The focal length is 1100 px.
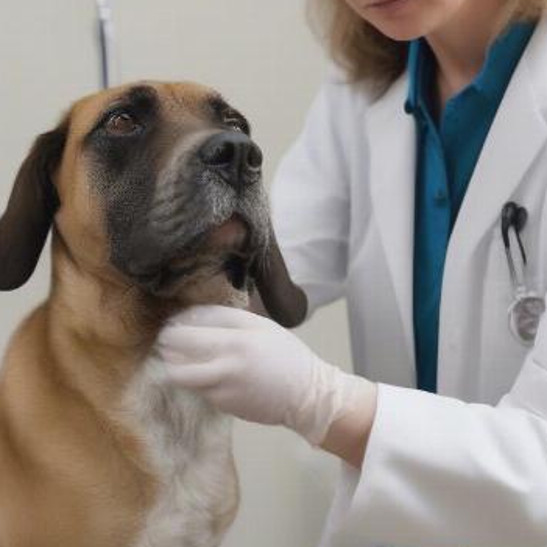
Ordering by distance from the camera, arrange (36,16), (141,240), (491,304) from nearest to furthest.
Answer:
(141,240), (491,304), (36,16)

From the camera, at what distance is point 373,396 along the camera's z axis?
3.35 feet

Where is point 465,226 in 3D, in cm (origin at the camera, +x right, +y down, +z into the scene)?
(20, -5, 114)

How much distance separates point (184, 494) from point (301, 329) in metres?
1.00

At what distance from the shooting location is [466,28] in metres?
1.22

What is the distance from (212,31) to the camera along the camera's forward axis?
6.23 feet

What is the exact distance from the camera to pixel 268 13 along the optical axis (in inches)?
76.1

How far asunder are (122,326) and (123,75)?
910 mm

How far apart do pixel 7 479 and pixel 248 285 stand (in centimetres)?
28

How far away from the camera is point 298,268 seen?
1.39 meters

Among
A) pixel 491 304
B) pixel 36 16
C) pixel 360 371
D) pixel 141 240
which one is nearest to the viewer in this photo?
pixel 141 240

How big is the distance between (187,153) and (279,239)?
0.44m

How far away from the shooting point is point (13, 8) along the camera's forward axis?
1.78m

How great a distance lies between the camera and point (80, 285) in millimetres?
1062

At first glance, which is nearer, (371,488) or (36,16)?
(371,488)

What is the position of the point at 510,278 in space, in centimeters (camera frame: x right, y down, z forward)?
(24, 1, 112)

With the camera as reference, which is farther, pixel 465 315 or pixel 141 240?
pixel 465 315

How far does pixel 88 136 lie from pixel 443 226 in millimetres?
416

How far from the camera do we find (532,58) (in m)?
1.15

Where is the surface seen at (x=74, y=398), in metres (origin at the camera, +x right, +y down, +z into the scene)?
(-0.18, 0.11, 1.04)

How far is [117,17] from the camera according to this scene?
184cm

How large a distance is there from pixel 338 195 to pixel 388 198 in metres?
0.16

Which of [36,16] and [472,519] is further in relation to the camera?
[36,16]
